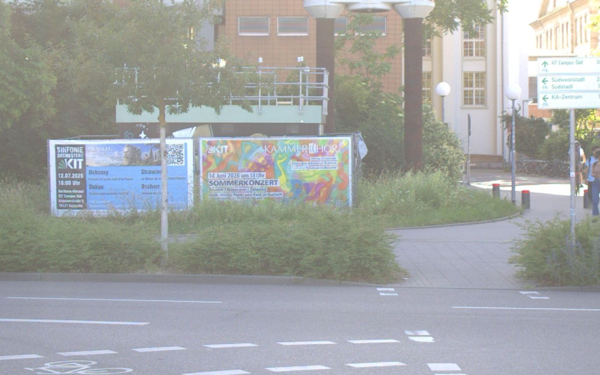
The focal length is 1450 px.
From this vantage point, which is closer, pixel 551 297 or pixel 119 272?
pixel 551 297

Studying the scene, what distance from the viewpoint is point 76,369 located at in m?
12.0

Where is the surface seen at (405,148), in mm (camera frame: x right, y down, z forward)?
(3084, -1130, 42491)

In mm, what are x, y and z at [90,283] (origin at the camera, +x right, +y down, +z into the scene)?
(-3174, 1442, 22077)

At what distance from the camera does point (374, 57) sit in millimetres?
50091

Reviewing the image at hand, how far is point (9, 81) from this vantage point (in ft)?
114

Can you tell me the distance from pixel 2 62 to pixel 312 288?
1629 cm

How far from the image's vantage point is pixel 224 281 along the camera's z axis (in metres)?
22.1

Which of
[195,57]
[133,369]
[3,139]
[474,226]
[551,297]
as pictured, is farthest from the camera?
[3,139]

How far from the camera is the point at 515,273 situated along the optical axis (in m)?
22.9

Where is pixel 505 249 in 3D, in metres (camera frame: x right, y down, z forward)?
(3.68, 1.11, 25.99)

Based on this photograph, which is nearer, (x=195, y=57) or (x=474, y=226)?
(x=195, y=57)

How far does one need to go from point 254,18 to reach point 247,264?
1548 inches

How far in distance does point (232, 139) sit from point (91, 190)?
11.5 feet

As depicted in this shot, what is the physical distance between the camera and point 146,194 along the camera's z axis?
32.7 metres

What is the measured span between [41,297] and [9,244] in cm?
371

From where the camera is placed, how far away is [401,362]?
12.5m

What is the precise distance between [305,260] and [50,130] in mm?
19545

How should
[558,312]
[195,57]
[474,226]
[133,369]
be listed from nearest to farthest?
1. [133,369]
2. [558,312]
3. [195,57]
4. [474,226]

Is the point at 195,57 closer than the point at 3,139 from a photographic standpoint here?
Yes

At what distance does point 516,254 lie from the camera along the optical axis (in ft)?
82.9

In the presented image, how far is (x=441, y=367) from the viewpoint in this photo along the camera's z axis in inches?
479

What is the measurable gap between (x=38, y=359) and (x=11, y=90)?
22.9 metres
